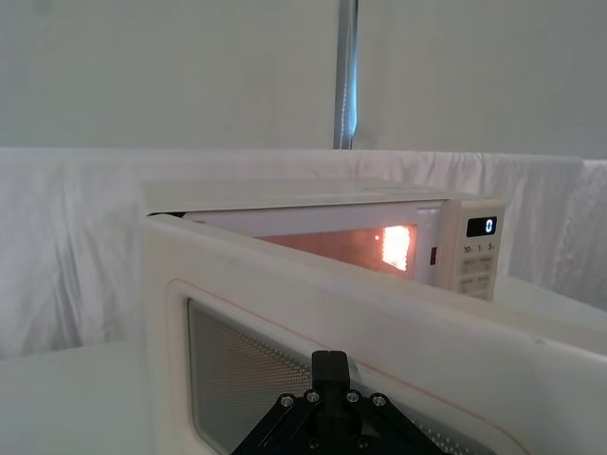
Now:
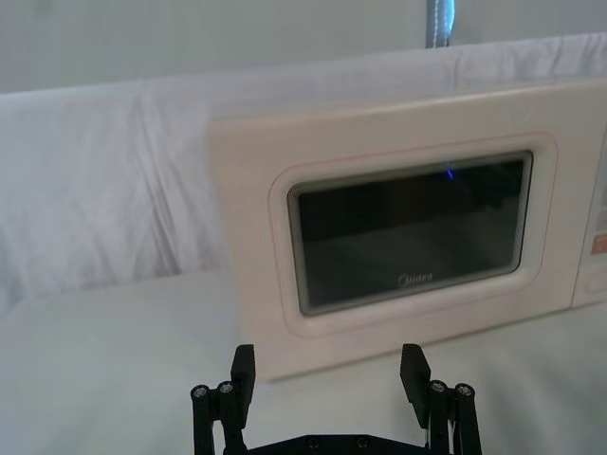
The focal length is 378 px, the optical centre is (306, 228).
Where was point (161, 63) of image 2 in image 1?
[85, 129]
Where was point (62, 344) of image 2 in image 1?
out of view
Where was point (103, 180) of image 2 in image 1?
[6, 242]
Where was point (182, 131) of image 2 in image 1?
[103, 200]
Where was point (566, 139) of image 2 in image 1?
[432, 243]
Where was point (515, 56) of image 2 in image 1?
[401, 163]
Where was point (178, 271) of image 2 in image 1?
[79, 342]
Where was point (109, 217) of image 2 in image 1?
[5, 282]
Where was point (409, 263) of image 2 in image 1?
hidden
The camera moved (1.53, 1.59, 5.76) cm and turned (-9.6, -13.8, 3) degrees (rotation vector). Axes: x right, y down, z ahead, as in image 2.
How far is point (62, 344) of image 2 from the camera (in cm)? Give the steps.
Same point in image 1: out of view, so can't triangulate
Estimated depth ~ 46.6 cm
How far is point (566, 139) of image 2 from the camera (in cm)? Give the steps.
Same point in image 1: (432, 243)
Lens distortion: small
Corrected for the turn = (432, 243) rotated by (9.6, 13.8, -3) degrees = (545, 167)
Parallax in y = 167 - 139 = 28 px
Pixels from centre = 167 - 228 = -61 px
Depth = (focal length * move down - pixels from centre * move ahead) / parallax = (378 * 1.59 - (-61) * 5.76) / 28 = (601.02 - (-351.36)) / 28 = 952.38 / 28 = 34.0 cm
